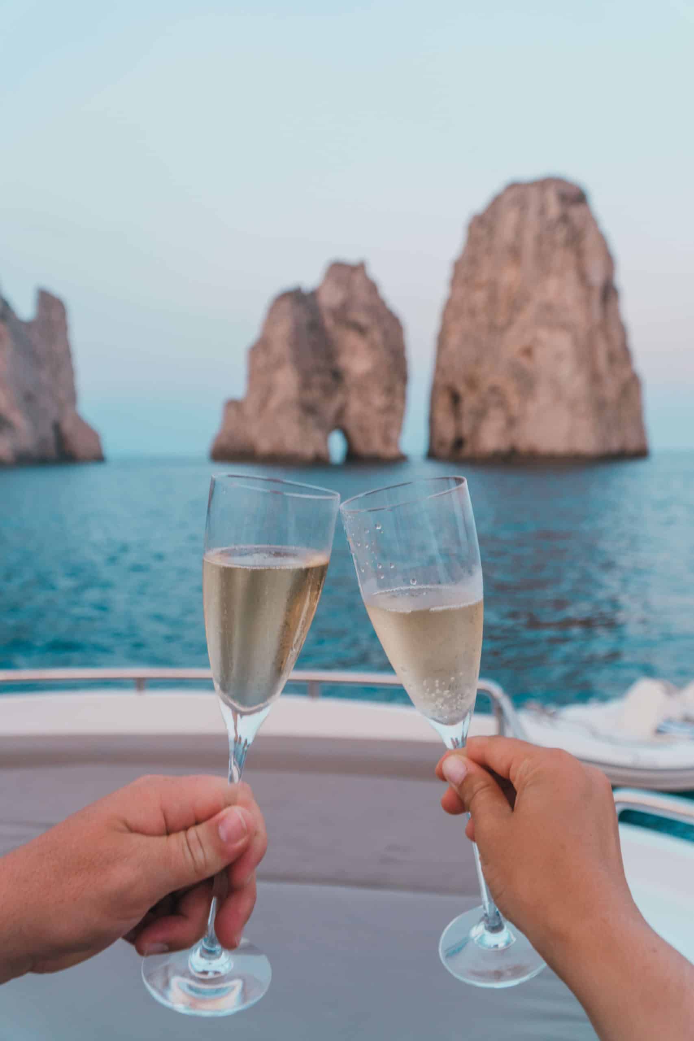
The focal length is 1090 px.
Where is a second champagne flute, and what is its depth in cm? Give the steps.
Location: (246, 682)
Opposite edges: (201, 1015), (272, 478)
Size in the image = √((272 - 201)² + (1015 - 478)²) = 542 px
Real size ≈ 22.7 cm
Distance = focal length × real size / size in the image = 1090 × 22.7 / 542 = 45.7 cm
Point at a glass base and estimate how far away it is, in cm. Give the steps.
Location: (208, 980)
Opposite edges: (145, 982), (270, 978)
Size in the image = √((270 - 145)² + (982 - 978)²) = 125 px
Real size ≈ 5.3 cm
Distance = focal length × real size / size in the image = 1090 × 5.3 / 125 = 46.2 cm
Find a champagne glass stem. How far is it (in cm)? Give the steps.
Location: (237, 762)
Opposite edges: (208, 960), (244, 714)
Size in the image = √((244 - 208)² + (960 - 714)²) = 249 px
Real size ≈ 10.5 cm
Distance = focal length × real size / size in the image = 1090 × 10.5 / 249 = 46.0 cm
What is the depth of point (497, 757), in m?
0.419
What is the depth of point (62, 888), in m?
0.403
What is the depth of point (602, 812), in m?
0.389
